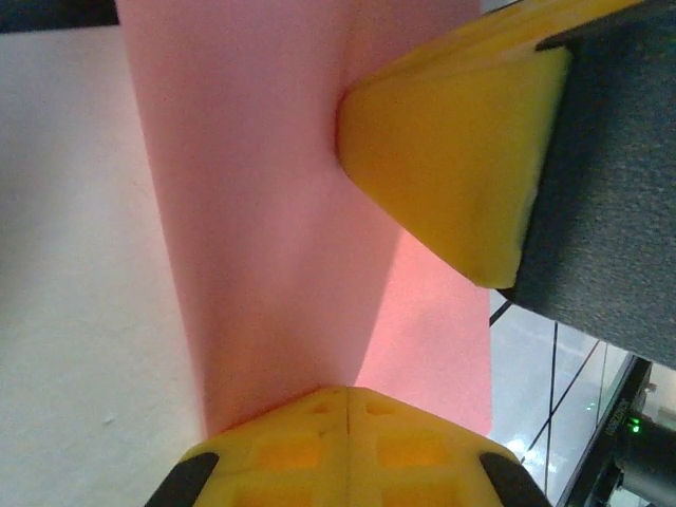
What's the distance to the surface at x=192, y=147 from the camera position? -> 6 centimetres
Give the depth of the surface at x=334, y=358 relative to the camera. -> 9 centimetres
Tell me whether the surface at x=310, y=26 is closer to the camera than the surface at x=509, y=336. -> yes
Which is more close to camera, the surface at x=404, y=428 or the surface at x=487, y=429? -> the surface at x=404, y=428
Straight-line distance, the surface at x=334, y=358 to the surface at x=404, y=428? -> 2 centimetres
depth from camera for the surface at x=498, y=281 -> 6 centimetres
